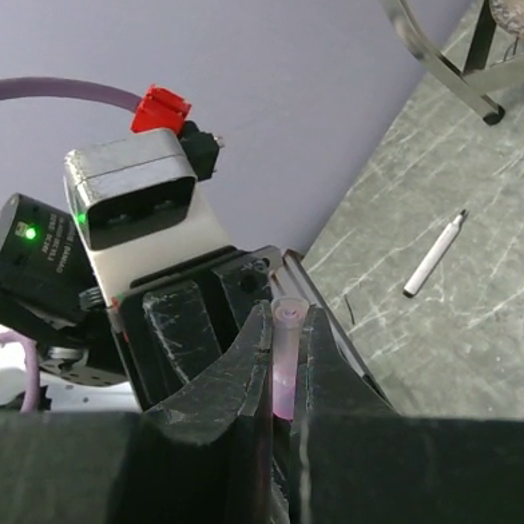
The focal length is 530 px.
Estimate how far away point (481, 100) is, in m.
0.54
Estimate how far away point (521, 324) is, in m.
0.46
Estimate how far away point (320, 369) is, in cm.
9.5
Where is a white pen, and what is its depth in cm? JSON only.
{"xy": [428, 264], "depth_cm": 56.6}
